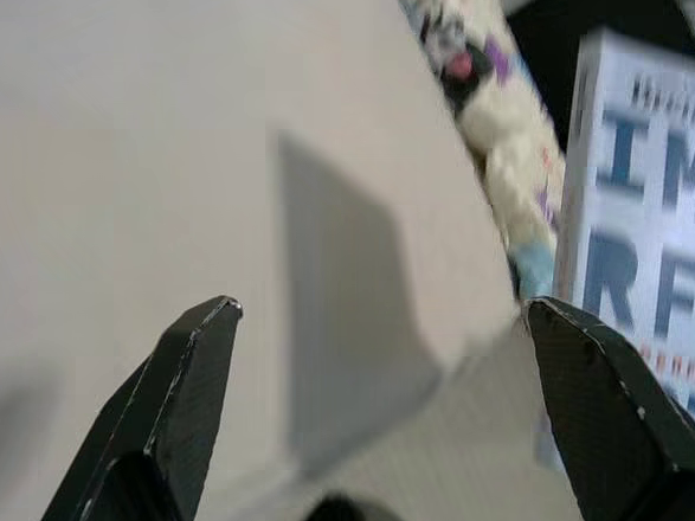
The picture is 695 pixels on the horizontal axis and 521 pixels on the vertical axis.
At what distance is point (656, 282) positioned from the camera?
0.226 meters

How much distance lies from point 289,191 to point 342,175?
0.239ft

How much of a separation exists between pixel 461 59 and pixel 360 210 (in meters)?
0.493

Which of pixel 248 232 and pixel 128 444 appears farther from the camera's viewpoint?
pixel 248 232

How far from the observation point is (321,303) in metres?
0.267

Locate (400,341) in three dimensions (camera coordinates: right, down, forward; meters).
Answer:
(0.036, 0.055, 0.327)

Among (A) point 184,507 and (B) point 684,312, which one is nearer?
(A) point 184,507

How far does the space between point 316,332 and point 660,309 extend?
164 millimetres

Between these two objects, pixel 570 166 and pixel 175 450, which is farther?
pixel 570 166

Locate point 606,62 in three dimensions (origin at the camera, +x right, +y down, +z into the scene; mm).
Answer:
(128, -98, 240)

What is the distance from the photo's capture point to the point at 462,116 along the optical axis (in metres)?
0.726

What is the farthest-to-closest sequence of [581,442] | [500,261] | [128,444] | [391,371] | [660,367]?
[500,261] > [391,371] > [660,367] > [581,442] > [128,444]

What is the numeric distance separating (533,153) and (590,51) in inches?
20.69

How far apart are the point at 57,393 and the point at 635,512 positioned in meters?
0.159

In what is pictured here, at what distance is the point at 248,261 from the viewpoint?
0.238 m

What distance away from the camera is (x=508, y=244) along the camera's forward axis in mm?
652

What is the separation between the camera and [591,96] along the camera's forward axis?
0.236 meters

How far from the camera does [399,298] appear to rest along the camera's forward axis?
1.135 ft

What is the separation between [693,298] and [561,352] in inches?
7.13

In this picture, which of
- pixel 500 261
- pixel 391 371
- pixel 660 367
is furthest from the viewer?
pixel 500 261

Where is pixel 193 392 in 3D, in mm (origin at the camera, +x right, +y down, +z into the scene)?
(-26, 22, 81)

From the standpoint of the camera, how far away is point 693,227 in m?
0.234

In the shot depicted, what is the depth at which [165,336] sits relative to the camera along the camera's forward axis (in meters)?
0.083
